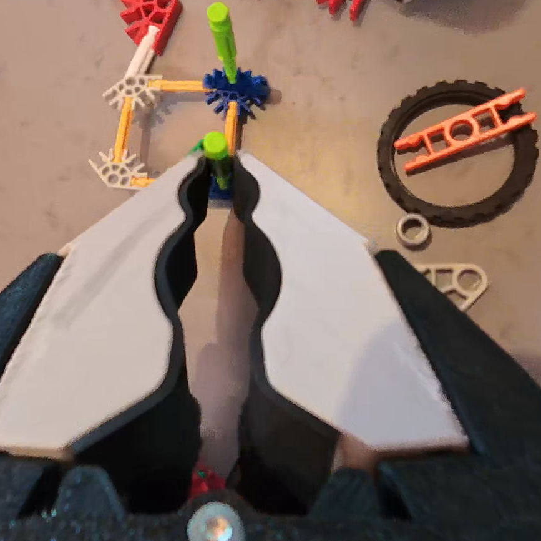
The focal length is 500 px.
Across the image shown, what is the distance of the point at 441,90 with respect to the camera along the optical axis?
0.510ft

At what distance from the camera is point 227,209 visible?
174mm

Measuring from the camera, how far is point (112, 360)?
0.245 feet

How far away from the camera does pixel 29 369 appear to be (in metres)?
0.072

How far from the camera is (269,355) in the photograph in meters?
0.077

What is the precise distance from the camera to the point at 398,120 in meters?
0.158

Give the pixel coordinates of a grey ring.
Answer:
[412, 229]

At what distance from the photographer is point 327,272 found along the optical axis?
9.2cm
